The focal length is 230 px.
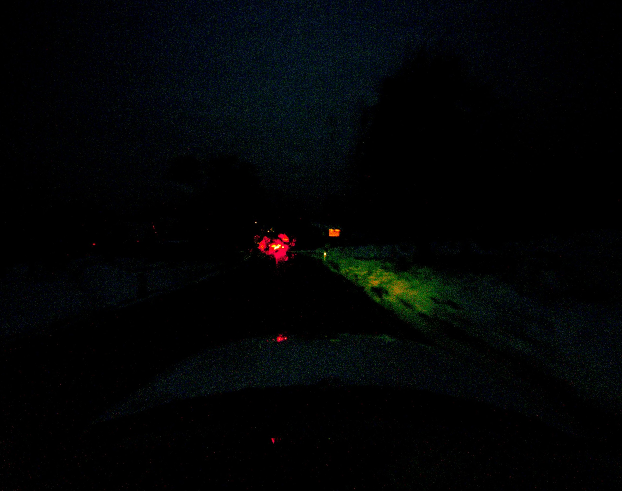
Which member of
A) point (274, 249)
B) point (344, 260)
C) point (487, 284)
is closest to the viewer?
point (487, 284)

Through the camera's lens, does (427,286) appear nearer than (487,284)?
No

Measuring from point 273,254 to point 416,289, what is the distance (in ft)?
130

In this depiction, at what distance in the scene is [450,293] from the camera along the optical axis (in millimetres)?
5026

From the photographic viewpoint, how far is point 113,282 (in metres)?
20.0

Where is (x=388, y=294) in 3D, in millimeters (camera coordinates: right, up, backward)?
(2007, -1347, -6346)

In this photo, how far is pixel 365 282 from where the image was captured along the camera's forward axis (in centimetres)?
857

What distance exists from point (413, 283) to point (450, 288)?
1.35 metres

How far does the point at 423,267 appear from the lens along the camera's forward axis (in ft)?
26.7

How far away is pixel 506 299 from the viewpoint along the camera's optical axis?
13.1 feet

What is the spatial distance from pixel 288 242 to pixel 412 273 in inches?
1861

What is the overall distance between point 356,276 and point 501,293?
566cm

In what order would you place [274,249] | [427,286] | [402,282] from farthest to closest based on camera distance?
1. [274,249]
2. [402,282]
3. [427,286]

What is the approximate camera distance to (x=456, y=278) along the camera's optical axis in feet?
19.4

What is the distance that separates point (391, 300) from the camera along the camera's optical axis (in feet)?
19.5

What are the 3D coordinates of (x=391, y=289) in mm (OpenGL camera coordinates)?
(2143, -1280, -6582)

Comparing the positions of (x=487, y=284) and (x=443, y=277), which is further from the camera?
(x=443, y=277)

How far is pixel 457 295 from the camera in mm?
4812

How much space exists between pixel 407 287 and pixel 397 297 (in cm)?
56

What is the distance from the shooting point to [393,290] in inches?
253

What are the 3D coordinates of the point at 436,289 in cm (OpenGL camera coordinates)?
(290, -107, -558)

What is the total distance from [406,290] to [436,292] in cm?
85

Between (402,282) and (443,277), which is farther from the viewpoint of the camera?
(402,282)
